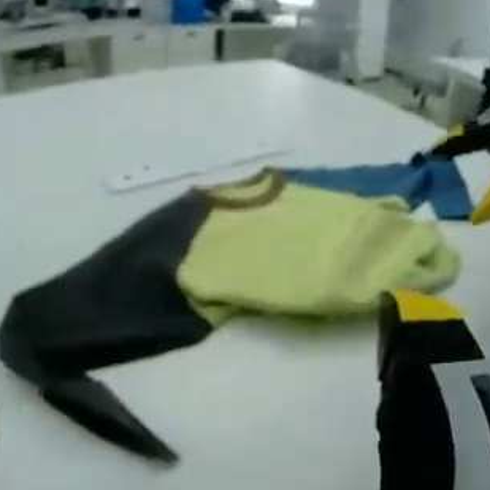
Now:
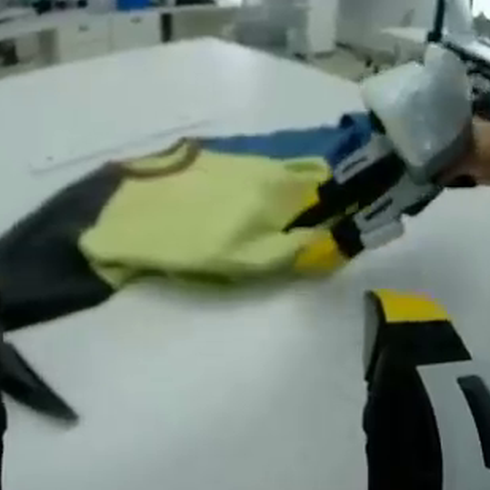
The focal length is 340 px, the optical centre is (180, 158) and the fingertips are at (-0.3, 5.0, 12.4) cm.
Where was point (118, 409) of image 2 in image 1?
[221, 452]
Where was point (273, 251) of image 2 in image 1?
[369, 291]
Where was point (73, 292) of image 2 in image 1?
[169, 328]
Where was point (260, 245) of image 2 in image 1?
[356, 285]
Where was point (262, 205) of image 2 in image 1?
[353, 243]
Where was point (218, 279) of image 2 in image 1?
[315, 319]
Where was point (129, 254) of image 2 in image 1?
[230, 291]
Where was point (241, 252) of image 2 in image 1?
[341, 293]
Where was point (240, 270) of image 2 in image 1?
[339, 311]
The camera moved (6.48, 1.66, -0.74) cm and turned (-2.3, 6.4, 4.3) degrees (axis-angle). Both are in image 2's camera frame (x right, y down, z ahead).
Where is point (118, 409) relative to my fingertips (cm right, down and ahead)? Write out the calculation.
In image 1: (221, 452)
Lens distortion: too large to triangulate
Depth ≈ 17.7 cm
Right of the camera ≈ -4.2 cm
Down from the camera ≈ 16.7 cm
From the fingertips = (right, down, depth) − fingertips = (-4.2, 16.7, 17.7) − (-0.3, 5.0, 12.4) = (-3.9, 11.7, 5.3) cm
Is that point where the fingertips would close? no
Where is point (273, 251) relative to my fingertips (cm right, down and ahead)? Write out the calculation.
In image 1: (369, 291)
Lens distortion: too large to triangulate
Depth ≈ 26.9 cm
Right of the camera ≈ 7.7 cm
Down from the camera ≈ 7.8 cm
From the fingertips = (right, down, depth) − fingertips = (7.7, 7.8, 26.9) − (-0.3, 5.0, 12.4) = (8.0, 2.8, 14.5) cm
Is that point where the fingertips would close? no
